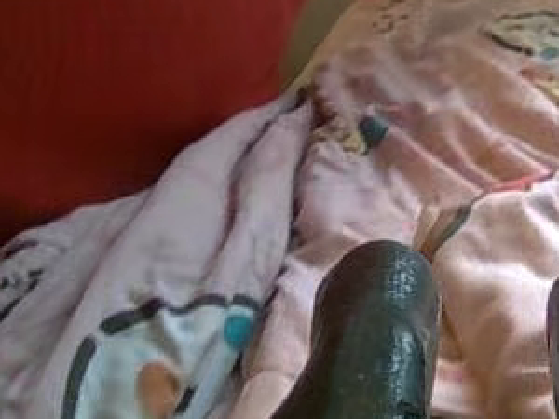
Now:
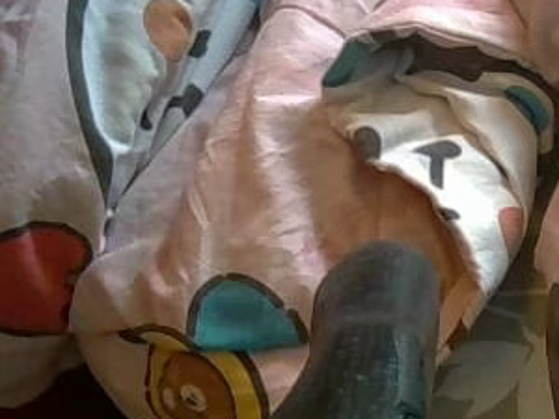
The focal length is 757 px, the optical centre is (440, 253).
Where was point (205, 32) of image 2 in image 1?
[191, 390]
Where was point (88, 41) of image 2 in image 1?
[82, 409]
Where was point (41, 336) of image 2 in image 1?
out of view
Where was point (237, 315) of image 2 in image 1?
out of view
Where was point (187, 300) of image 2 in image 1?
out of view
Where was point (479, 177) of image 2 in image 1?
out of view
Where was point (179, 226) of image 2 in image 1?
out of view
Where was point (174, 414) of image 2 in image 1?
out of view
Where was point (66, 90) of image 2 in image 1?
out of view
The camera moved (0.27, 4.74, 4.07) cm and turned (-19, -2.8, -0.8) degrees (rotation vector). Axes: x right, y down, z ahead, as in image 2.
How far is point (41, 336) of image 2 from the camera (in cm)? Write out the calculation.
In image 1: out of view, so can't triangulate
Estimated depth ≈ 35.7 cm
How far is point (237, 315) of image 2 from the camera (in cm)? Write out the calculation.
In image 1: out of view, so can't triangulate
Estimated depth ≈ 31.6 cm
